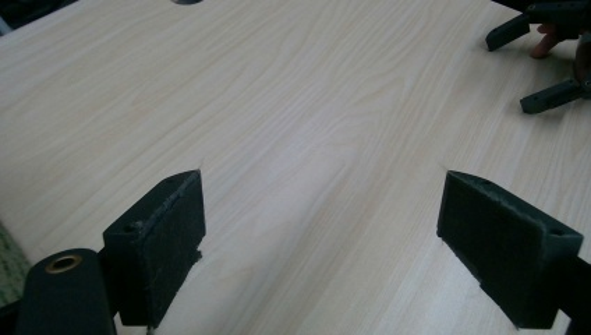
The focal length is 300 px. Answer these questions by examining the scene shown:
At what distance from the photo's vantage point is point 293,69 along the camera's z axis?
0.31 meters

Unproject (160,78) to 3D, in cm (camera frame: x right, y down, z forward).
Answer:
(-13.3, -8.8, 29.8)

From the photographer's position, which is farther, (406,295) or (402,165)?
(402,165)

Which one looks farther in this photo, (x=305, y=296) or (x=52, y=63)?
(x=52, y=63)

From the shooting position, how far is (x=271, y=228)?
0.739 feet

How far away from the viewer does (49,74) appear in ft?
0.96

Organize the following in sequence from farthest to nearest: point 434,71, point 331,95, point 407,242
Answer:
point 434,71
point 331,95
point 407,242

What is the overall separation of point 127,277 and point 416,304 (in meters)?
0.20

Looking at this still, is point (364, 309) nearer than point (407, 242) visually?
Yes

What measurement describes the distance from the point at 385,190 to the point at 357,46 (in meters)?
0.18

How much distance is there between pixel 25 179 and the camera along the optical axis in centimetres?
23.5

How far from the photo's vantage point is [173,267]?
76 millimetres

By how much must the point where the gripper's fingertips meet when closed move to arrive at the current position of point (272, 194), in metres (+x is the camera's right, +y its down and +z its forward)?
(-0.028, 0.014, 0.125)

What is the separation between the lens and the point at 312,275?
21.0 cm

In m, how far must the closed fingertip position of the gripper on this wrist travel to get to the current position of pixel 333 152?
0.15

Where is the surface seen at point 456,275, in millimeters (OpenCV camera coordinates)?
(115, 77, 215)

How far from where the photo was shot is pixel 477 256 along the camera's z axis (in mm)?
80

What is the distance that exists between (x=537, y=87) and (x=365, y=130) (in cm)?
20.4

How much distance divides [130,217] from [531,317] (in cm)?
9.2

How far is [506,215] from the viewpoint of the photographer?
2.79 inches

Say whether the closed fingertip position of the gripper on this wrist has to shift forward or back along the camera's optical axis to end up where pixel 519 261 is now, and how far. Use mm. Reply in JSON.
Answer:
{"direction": "back", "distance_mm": 46}

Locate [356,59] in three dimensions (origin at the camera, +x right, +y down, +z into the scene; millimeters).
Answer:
(66, -118, 328)

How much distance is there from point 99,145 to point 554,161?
39.9cm

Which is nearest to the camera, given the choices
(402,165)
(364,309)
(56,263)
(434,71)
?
(56,263)

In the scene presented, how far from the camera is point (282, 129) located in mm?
273

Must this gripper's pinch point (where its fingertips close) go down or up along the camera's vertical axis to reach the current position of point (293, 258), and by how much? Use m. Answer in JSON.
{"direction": "down", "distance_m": 0.057}

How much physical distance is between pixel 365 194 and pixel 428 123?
0.10 metres
